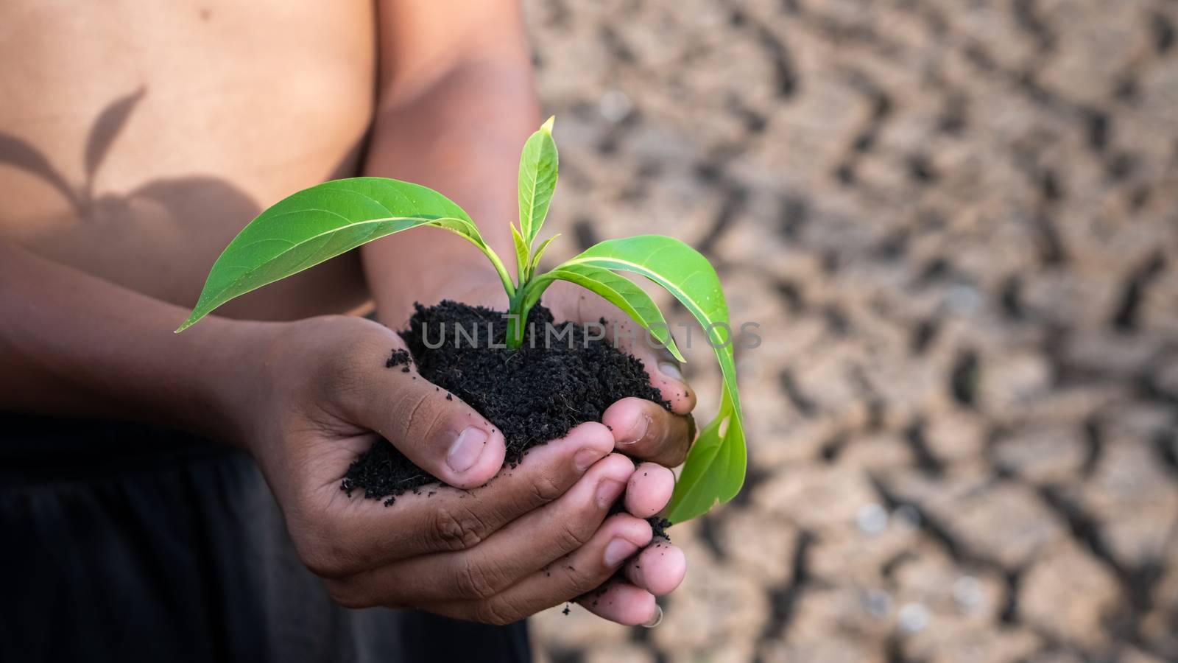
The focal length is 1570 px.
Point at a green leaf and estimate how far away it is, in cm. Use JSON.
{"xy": [325, 231], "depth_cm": 46.0}
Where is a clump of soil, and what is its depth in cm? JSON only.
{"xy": [503, 384], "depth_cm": 51.0}
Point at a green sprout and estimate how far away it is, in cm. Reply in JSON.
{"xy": [592, 269], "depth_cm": 50.0}
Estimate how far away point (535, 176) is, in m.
0.506
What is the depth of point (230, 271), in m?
0.448
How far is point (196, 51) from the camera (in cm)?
57.5
